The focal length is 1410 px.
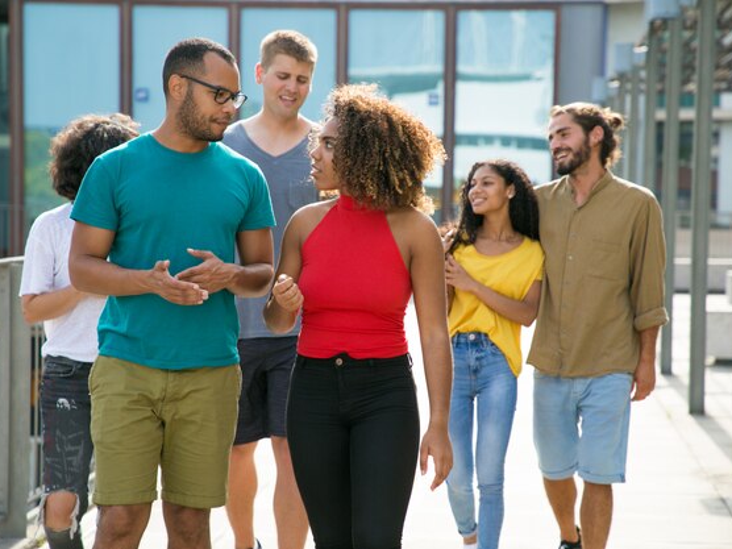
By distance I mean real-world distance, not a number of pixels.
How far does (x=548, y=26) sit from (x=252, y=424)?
22.4 meters

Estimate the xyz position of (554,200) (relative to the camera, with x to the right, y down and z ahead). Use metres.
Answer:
(0.79, -0.31, 5.86)

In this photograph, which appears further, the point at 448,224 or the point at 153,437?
the point at 448,224

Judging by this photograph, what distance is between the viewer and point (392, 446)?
4.14m

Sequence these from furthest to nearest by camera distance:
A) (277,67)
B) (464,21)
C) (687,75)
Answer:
1. (464,21)
2. (687,75)
3. (277,67)

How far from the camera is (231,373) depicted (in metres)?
4.40

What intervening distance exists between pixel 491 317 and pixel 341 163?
163cm

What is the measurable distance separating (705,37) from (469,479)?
239 inches

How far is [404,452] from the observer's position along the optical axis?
4164mm

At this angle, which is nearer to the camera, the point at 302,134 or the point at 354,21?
the point at 302,134

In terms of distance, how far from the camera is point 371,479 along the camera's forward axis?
13.5 feet

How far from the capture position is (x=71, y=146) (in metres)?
5.09

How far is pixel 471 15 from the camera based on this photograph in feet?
89.6

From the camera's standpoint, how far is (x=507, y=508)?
764 centimetres

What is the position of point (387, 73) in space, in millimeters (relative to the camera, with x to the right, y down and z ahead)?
(426, -3955, 27642)

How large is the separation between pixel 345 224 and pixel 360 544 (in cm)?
97

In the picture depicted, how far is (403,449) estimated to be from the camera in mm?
4160

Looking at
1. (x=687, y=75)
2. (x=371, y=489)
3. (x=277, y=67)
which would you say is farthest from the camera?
(x=687, y=75)

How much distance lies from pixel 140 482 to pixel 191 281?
25.6 inches

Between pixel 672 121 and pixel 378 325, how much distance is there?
10451mm

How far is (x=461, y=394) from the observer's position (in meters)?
5.71

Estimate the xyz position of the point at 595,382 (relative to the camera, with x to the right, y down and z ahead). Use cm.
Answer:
(93, 44, 569)

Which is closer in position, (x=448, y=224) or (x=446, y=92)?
(x=448, y=224)
